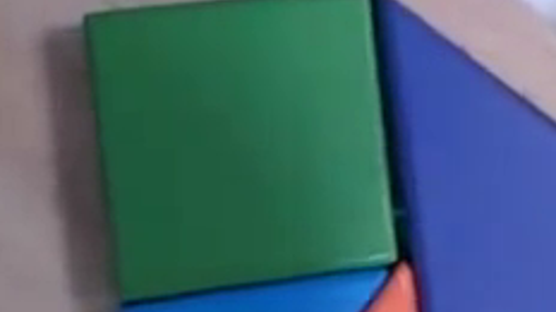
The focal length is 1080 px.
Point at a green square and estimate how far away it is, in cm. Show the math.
Location: (238, 104)
Opposite edges: (226, 1), (256, 280)
Size in pixels = √((256 - 226)² + (280 - 1)²) = 281 px
True size ≈ 3.4 cm
Distance from the camera = focal length × true size / size in pixels = 1080 × 3.4 / 281 = 13.1 cm
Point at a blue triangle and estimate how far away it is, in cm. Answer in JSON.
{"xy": [526, 234], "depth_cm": 13.8}
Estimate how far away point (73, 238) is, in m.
0.138
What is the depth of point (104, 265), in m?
0.139
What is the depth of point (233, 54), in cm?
13.2
